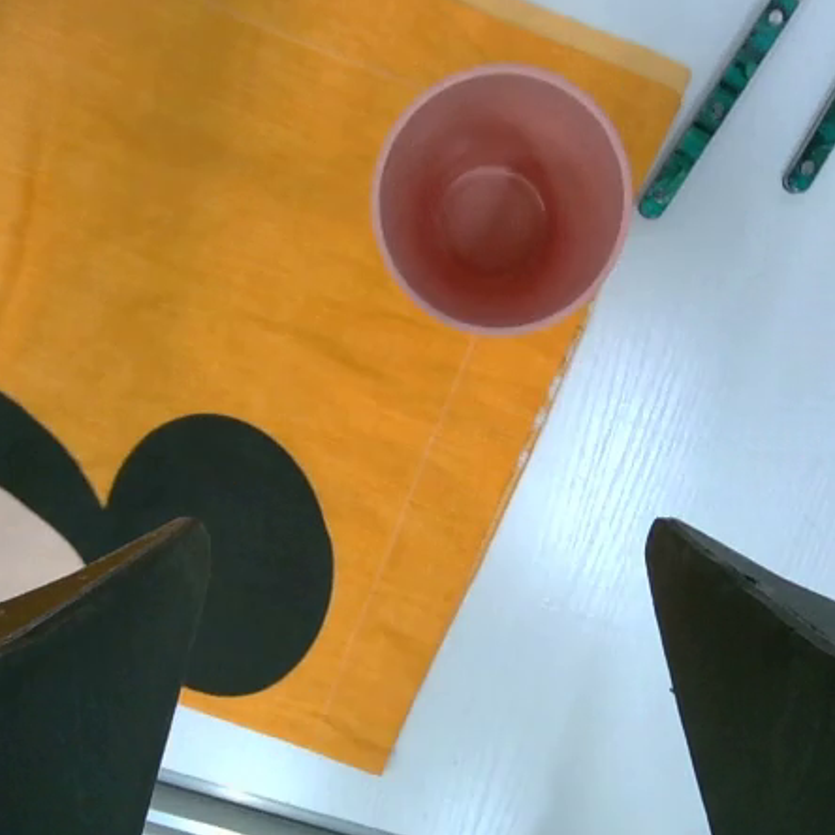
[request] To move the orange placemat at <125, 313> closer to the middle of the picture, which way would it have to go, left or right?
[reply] Right.
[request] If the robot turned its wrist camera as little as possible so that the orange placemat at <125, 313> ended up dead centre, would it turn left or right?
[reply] Left.
